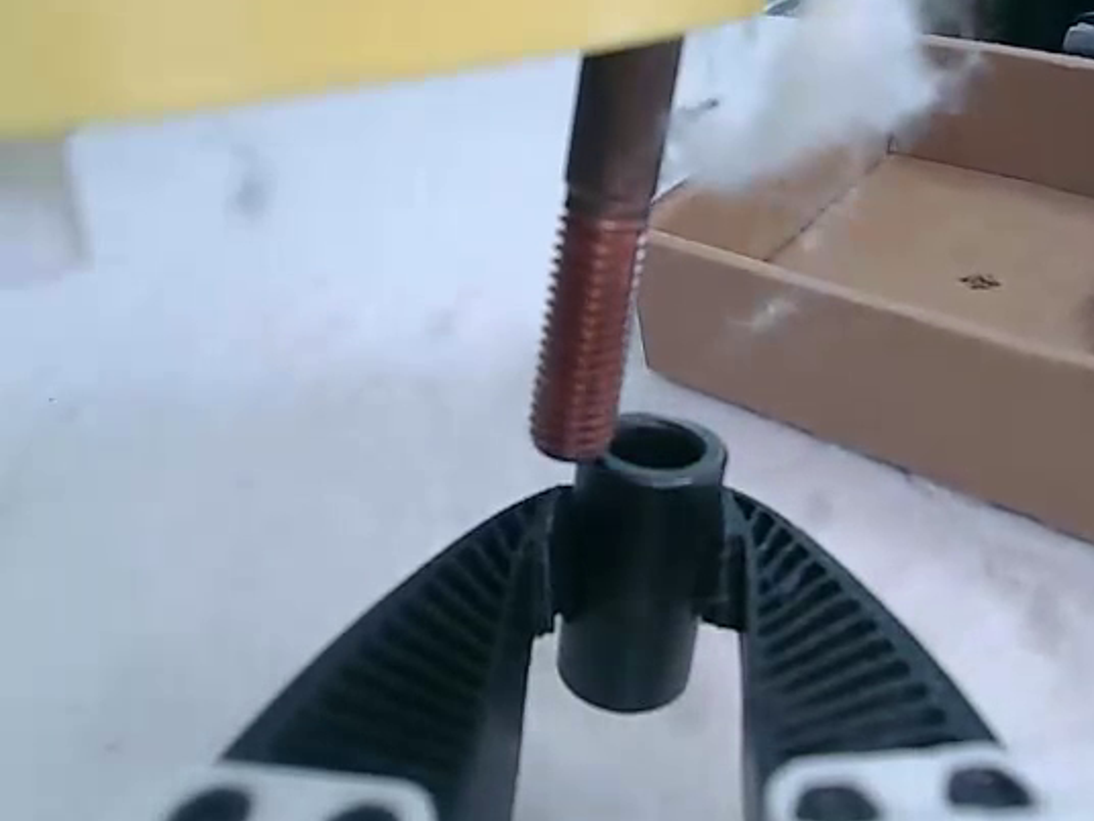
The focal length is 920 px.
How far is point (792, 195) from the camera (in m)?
0.269
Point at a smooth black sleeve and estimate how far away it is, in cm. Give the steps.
Location: (637, 587)
Opposite edges: (626, 712), (649, 415)
Apparent size = √((649 - 626)² + (712 - 415)²) = 298 px
True size ≈ 4.0 cm
Distance from the camera = focal length · true size / apparent size = 920 · 4.0 / 298 = 12.3 cm
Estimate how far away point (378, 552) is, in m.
0.194
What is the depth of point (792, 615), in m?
0.100
